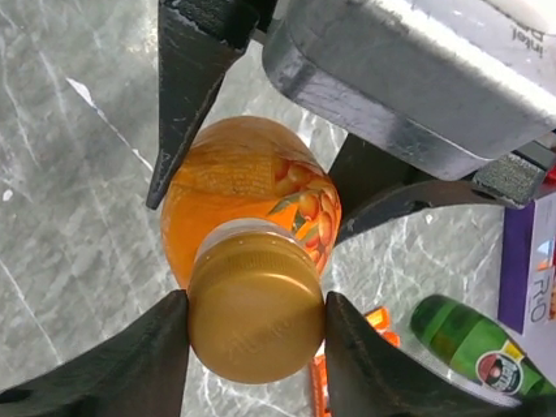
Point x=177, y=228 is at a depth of 7 inches.
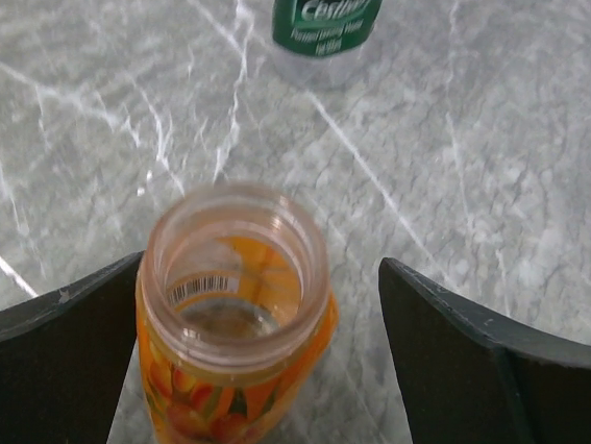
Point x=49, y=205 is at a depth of 8 inches.
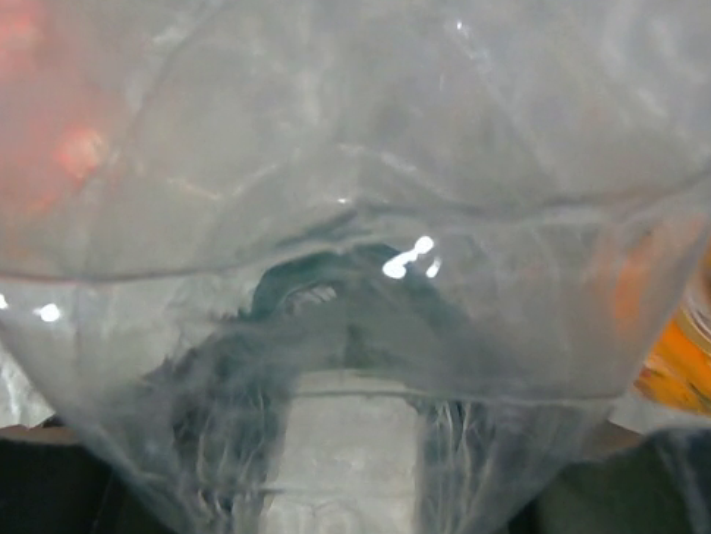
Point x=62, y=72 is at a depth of 15 inches.
